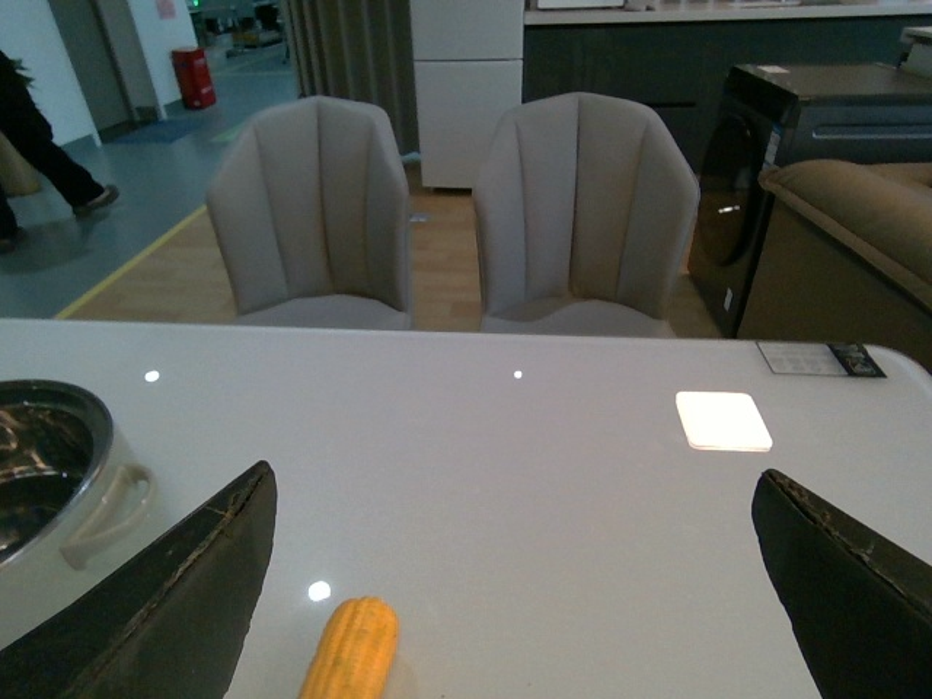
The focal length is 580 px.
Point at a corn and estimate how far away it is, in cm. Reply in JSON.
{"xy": [357, 644], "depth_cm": 37.8}
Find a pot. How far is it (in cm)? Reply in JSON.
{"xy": [73, 501], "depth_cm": 36.8}
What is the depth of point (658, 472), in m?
0.58
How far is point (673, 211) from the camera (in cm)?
110.1
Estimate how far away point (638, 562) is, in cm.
49.2
